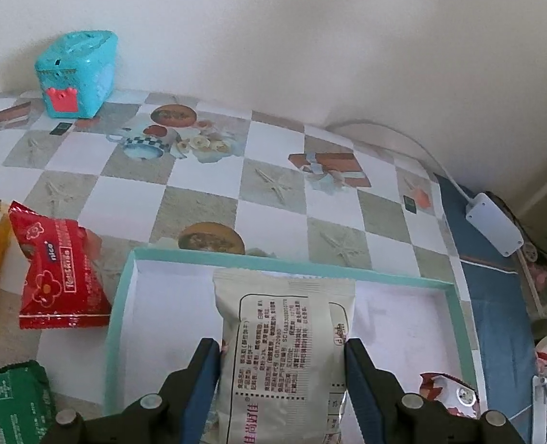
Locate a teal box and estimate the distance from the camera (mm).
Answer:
(78, 72), 220 mm

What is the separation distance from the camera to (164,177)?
0.846 ft

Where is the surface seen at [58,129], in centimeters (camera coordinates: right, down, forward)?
(-23.8, -11.6, 25.7)

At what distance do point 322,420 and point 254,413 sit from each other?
2.7 cm

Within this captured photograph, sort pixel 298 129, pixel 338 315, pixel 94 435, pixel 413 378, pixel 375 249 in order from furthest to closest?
pixel 298 129 > pixel 375 249 > pixel 413 378 > pixel 338 315 > pixel 94 435

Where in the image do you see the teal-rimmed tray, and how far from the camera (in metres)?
[117, 305], 0.152 metres

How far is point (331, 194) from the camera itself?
1.030 ft

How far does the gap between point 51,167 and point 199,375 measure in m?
0.263

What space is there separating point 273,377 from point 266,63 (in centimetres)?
33.1

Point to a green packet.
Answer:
(20, 416)

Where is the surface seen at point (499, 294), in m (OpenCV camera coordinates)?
(0.328, 0.091, 0.328)

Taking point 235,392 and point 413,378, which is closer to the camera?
point 235,392

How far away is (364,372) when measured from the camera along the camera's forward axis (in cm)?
8.5

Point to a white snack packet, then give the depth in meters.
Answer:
(287, 363), 0.102 meters

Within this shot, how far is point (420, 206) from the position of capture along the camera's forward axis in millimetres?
363

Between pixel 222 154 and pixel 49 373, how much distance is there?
0.252 m

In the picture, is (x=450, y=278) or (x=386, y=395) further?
(x=450, y=278)

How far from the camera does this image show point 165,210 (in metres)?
0.237

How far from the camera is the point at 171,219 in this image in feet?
0.765

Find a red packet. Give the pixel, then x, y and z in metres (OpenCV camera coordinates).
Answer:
(59, 272), at (-0.123, 0.023, 0.135)

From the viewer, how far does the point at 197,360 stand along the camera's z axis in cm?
9.2

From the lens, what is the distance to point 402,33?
0.275 meters
